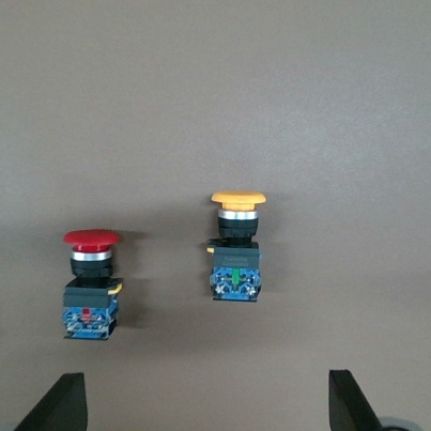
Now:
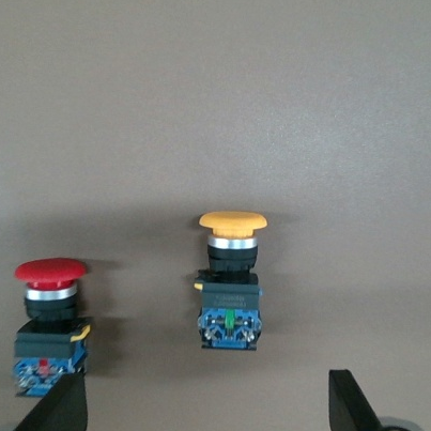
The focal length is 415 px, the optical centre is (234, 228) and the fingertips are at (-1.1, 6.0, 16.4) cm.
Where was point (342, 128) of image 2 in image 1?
[328, 123]
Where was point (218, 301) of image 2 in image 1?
[226, 261]
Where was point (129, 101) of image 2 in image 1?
[153, 101]
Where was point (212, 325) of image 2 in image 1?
[221, 282]
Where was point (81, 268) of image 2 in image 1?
[116, 236]
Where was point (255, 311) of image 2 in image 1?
[256, 270]
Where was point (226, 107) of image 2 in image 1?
[232, 106]
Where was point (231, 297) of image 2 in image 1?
[237, 258]
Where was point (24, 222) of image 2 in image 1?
[68, 200]
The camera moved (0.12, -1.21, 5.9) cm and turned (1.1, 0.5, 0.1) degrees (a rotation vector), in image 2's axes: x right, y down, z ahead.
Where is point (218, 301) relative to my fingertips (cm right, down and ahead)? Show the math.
Match in image 1: (226, 261)
Lens distortion: small
Corrected for the turn = (226, 261) rotated by (-1.1, -0.5, -0.1) degrees = (222, 269)
Shift in y = 269 − 301 = -32 px
Pixels from centre = 269 − 228 = 41 px
Depth = (focal length × move down − pixels from centre × move ahead) ÷ shift = (415 × (-1.21) − 41 × 5.9) ÷ (-32) = (-502.15 − 241.9) ÷ (-32) = -744.05 ÷ (-32) = 23.3 cm
Right of the camera = (x − centre x) × depth ÷ focal length = (218 − 234) × 23.3 ÷ 415 = -0.9 cm
Down from the camera = (y − centre y) × depth ÷ focal length = (301 − 228) × 23.3 ÷ 415 = 4.1 cm
Offset = (right, down, depth) − fingertips = (-0.9, 4.1, 23.3) − (-1.1, 6.0, 16.4) = (0.2, -1.9, 6.9) cm
Between the fingers? no
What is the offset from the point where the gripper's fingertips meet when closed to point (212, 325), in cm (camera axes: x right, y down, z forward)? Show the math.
Match in image 1: (221, 282)
Lens distortion: small
Corrected for the turn = (221, 282) rotated by (-1.1, -0.5, -0.1) degrees = (217, 290)
Shift in y = 290 − 325 = -35 px
Pixels from centre = 290 − 228 = 62 px
Depth = (focal length × move down − pixels from centre × move ahead) ÷ shift = (415 × (-1.21) − 62 × 5.9) ÷ (-35) = (-502.15 − 365.8) ÷ (-35) = -867.95 ÷ (-35) = 24.8 cm
Right of the camera = (x − centre x) × depth ÷ focal length = (212 − 234) × 24.8 ÷ 415 = -1.3 cm
Down from the camera = (y − centre y) × depth ÷ focal length = (325 − 228) × 24.8 ÷ 415 = 5.8 cm
Offset = (right, down, depth) − fingertips = (-1.3, 5.8, 24.8) − (-1.1, 6.0, 16.4) = (-0.2, -0.2, 8.4) cm
Between the fingers? no
